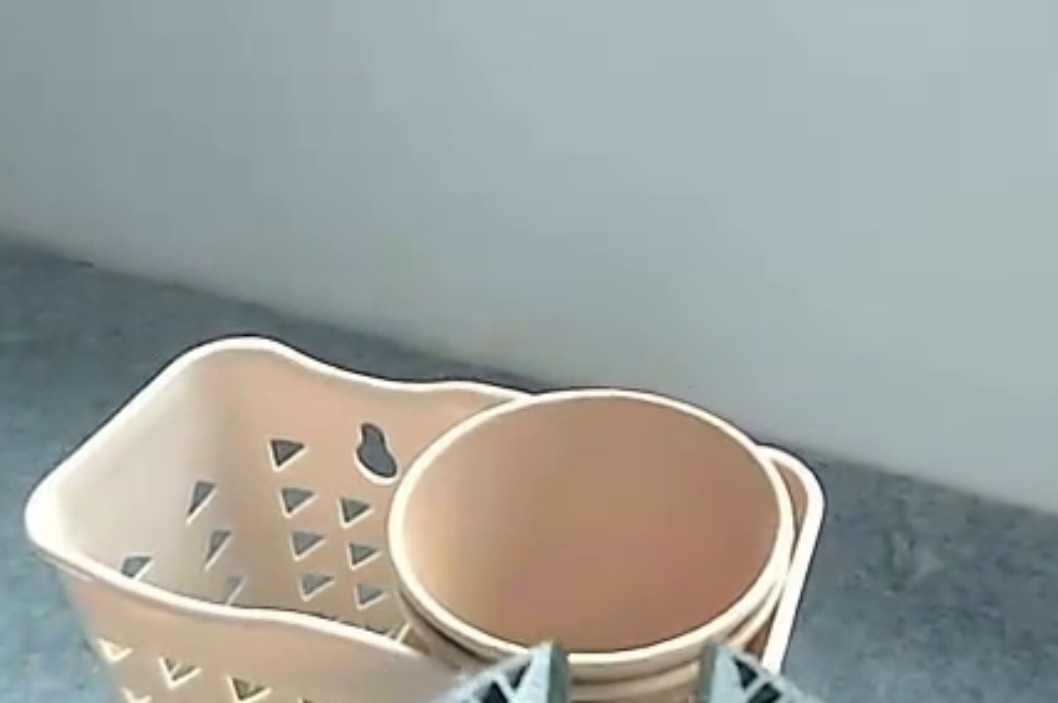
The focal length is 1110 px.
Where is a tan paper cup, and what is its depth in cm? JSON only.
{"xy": [613, 523], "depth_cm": 24.9}
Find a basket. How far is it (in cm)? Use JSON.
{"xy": [209, 530], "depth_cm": 27.4}
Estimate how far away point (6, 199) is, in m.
0.598
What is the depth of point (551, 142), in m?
0.455
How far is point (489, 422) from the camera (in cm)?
23.1
